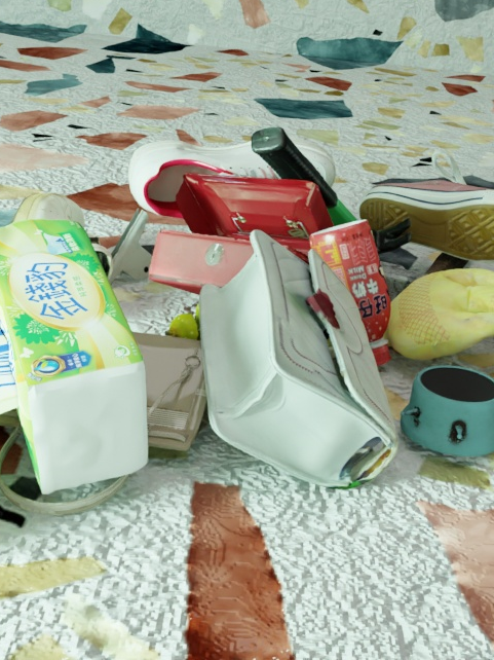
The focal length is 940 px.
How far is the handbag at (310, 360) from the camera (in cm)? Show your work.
Edges: (251, 232), (333, 487)
Physical size across the view: about 21.5 cm
Apparent size = sqrt((333 - 251)^2 + (487 - 232)^2) = 268 px
Depth = focal length * physical size / apparent size = 940 * 21.5 / 268 = 75.4 cm
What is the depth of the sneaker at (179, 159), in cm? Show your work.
Edges: (128, 178), (335, 177)
Physical size across the view: about 23.2 cm
Apparent size = sqrt((335 - 128)^2 + (178 - 177)^2) = 207 px
Depth = focal length * physical size / apparent size = 940 * 23.2 / 207 = 105.4 cm
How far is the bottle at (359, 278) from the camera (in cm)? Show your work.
Edges: (334, 225), (382, 364)
Physical size across the view: about 14.1 cm
Apparent size = sqrt((382 - 334)^2 + (364 - 225)^2) = 147 px
Depth = focal length * physical size / apparent size = 940 * 14.1 / 147 = 90.2 cm
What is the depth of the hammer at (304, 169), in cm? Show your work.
Edges: (251, 135), (402, 246)
Physical size across the view: about 20.2 cm
Apparent size = sqrt((402 - 251)^2 + (246 - 135)^2) = 187 px
Depth = focal length * physical size / apparent size = 940 * 20.2 / 187 = 101.5 cm
